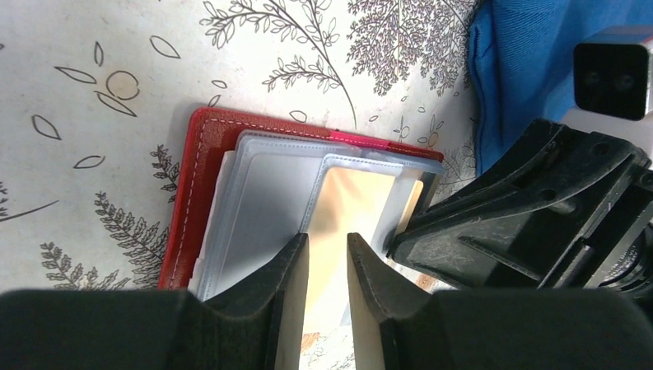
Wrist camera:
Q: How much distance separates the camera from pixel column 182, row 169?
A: Around 4.2 inches.
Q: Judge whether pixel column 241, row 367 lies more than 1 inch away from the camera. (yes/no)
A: Yes.
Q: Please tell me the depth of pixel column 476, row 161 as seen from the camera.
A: Around 10.4 inches.
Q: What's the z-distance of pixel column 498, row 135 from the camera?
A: Around 9.4 inches.
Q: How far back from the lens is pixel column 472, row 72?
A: Around 7.7 inches.
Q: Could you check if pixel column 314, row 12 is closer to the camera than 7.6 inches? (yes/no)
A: Yes.
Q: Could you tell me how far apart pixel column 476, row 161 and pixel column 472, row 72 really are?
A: Around 3.5 inches.
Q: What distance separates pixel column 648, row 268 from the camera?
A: Around 7.8 inches.
